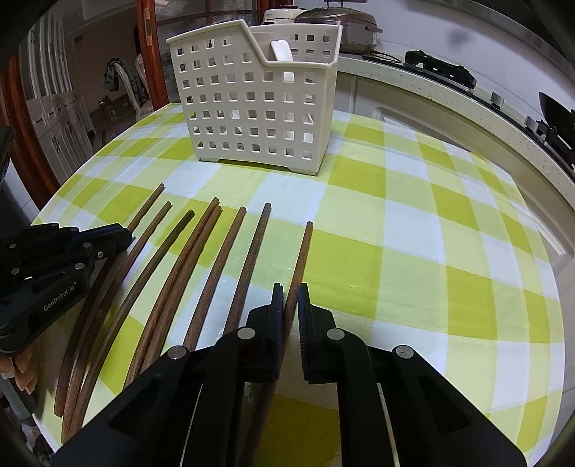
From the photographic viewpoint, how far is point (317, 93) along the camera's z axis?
142mm

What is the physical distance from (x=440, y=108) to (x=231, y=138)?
40.4 cm

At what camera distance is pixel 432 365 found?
9.9 cm

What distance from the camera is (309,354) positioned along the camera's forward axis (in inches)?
2.83

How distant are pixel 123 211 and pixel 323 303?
21.3cm

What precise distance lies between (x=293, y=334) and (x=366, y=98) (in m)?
0.531

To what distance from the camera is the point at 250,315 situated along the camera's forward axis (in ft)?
0.306

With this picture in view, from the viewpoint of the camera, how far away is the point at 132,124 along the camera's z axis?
2.586m

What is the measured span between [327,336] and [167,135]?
36.9 cm

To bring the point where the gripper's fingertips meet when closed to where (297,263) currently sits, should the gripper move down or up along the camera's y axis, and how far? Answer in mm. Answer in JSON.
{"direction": "up", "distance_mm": 19}

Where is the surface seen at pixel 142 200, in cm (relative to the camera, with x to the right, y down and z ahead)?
(-15.3, -3.8, 19.3)

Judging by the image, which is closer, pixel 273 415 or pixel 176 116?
pixel 273 415

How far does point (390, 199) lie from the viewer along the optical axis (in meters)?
0.189

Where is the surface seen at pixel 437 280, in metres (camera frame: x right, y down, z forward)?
(0.110, 0.032, 0.136)

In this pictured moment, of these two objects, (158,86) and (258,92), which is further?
(158,86)

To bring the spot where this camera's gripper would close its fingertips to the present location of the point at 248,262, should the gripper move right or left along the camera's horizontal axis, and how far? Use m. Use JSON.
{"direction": "left", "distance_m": 0.028}

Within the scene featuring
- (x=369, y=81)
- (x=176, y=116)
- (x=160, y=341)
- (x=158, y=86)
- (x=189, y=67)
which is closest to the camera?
(x=160, y=341)

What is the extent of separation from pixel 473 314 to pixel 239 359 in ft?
0.535

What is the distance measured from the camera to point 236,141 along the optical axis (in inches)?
7.86

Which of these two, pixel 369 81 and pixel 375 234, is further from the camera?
pixel 369 81

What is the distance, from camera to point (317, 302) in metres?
0.130

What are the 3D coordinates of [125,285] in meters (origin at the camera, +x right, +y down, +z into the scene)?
(-0.124, 0.037, 0.132)

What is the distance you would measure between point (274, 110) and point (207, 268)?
136 mm

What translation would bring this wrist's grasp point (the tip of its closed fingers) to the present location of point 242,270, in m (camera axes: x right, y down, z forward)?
(-0.032, -0.015, 0.013)

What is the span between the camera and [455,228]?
16.8cm

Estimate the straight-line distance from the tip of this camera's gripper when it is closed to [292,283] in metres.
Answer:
0.011

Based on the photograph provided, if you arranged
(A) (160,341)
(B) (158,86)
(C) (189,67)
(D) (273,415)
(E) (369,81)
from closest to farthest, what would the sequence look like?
(D) (273,415) → (A) (160,341) → (C) (189,67) → (E) (369,81) → (B) (158,86)
